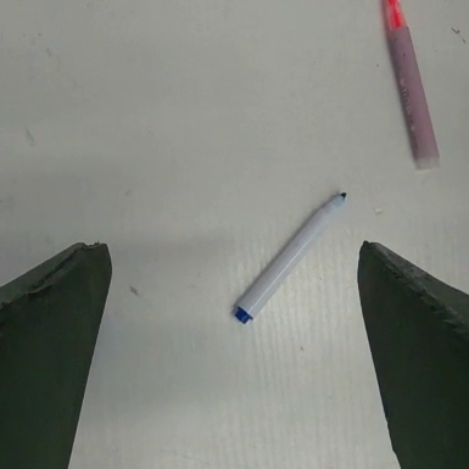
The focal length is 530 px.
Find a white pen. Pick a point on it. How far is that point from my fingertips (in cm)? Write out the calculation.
Where the fingertips would meet: at (230, 255), depth ≈ 14.9 cm
White pen: at (266, 285), depth ≈ 26.7 cm
Forward = object depth - fingertip depth = 26.7 - 14.9 = 11.8 cm
Right of the fingertips ≈ 1.7 cm
Down from the fingertips ≈ 3.0 cm
Total distance = sqrt(forward^2 + right^2 + down^2) = sqrt(11.8^2 + 1.7^2 + 3.0^2) = 12.3 cm
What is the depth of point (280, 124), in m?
0.283
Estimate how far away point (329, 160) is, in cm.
28.5
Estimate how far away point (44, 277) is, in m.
0.111
